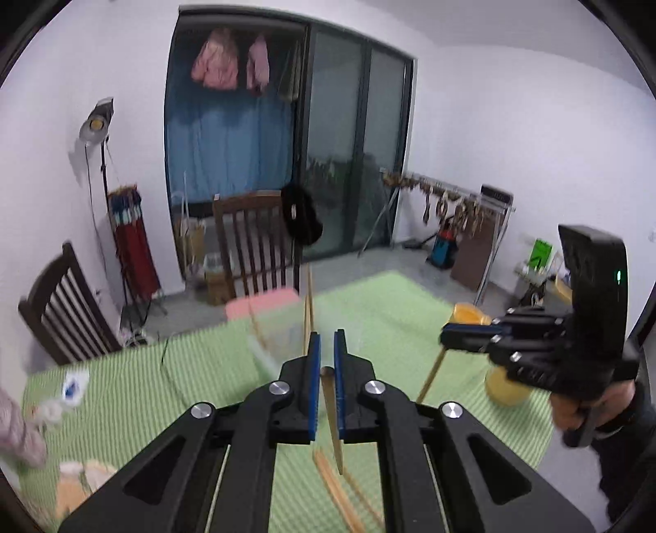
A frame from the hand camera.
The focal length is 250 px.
> In this picture, how far from the camera is the point at (x=164, y=283)? Reply in plain English.
1.68 metres, roughly.
> In this picture, how far from the camera is the point at (x=466, y=171)? Reply in plain English.
2.17 metres, roughly.
> In this picture, how far from the camera is the point at (x=421, y=292)? Reply in plain English.
0.84 metres, roughly.
> In this picture, how far from the camera is the point at (x=160, y=340)? Reply in plain English.
1.44 metres, roughly.
> In this picture, how far from the camera is the point at (x=437, y=253)? Reply in plain English.
2.59 metres, roughly.
> In this picture, how far from the camera is the point at (x=365, y=252)? Reply in plain English.
2.78 metres, roughly.
> what is distance of the point at (x=156, y=286) to the camera
Reply in plain English.
Its depth is about 1.47 metres.
